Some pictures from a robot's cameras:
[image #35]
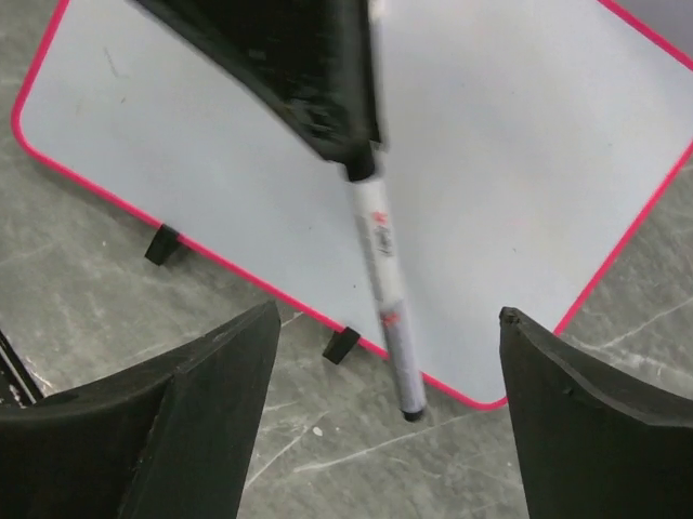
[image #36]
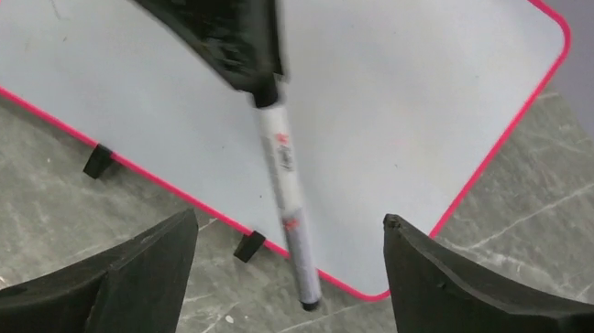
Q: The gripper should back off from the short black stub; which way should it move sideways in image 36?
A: right
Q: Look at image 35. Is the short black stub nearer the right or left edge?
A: left
